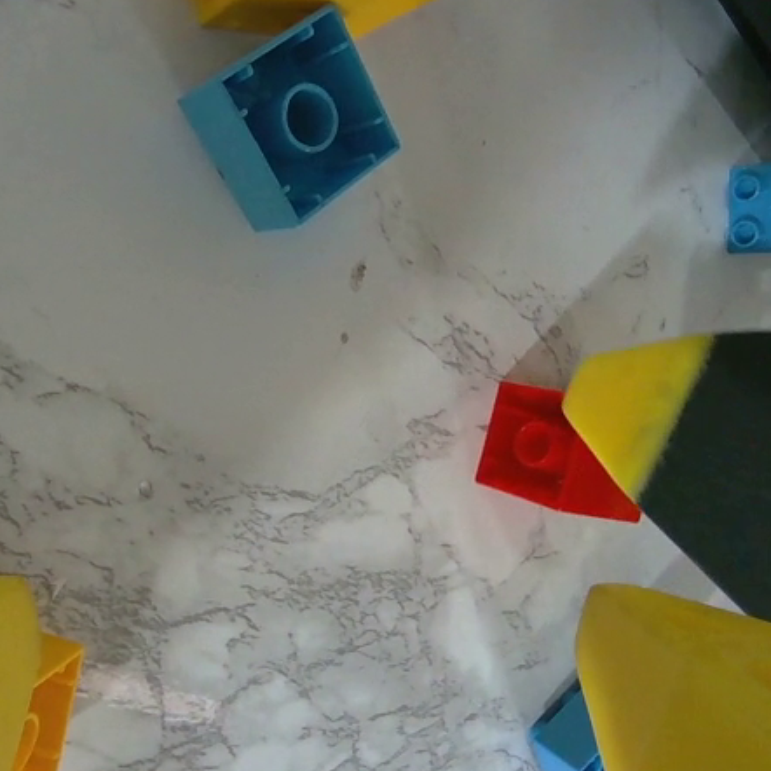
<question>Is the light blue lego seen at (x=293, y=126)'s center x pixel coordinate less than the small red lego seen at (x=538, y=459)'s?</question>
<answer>Yes.</answer>
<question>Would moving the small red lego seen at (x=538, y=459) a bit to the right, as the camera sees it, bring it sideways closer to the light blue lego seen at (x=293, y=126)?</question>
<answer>No.</answer>
